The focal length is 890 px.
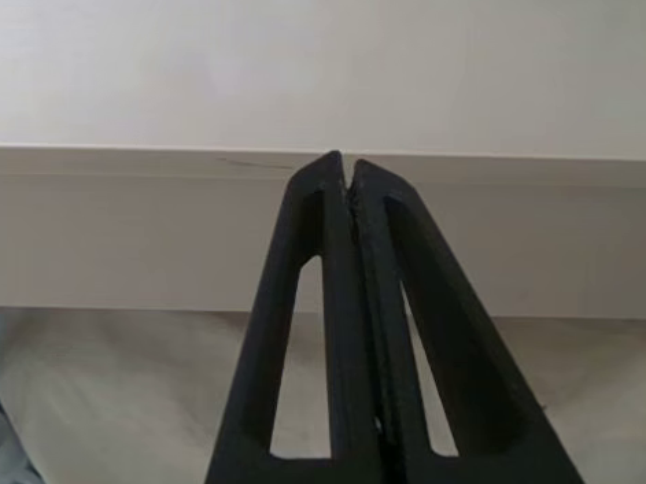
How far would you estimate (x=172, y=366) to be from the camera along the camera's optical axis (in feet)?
2.177

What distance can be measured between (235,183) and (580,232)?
0.145 metres

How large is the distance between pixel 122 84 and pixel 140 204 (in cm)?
5.4

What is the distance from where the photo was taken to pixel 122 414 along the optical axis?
26.03 inches

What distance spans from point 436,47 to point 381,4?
0.142 ft

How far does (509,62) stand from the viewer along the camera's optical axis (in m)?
0.398

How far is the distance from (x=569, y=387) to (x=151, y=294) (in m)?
0.354

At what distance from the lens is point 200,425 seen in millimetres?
662

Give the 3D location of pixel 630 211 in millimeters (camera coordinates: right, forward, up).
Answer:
(123, 370, 13)

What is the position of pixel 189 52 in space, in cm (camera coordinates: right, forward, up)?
(-6.0, 39.4, 8.5)

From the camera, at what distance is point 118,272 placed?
1.287 ft

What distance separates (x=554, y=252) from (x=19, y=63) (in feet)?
0.802

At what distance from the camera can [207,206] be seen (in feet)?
1.188

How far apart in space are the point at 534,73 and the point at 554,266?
0.084 m

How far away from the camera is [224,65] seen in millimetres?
387

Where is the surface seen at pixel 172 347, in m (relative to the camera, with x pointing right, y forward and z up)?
(-0.114, 0.666, -0.078)

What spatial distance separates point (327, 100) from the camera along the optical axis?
0.371 meters

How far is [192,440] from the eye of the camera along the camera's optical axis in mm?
664
